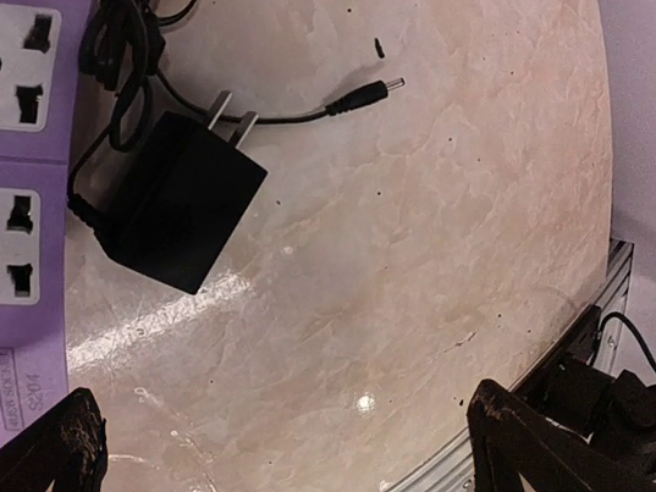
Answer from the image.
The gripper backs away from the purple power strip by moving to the right.
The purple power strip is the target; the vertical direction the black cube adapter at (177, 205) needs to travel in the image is down.
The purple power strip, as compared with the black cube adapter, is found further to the left in the image.
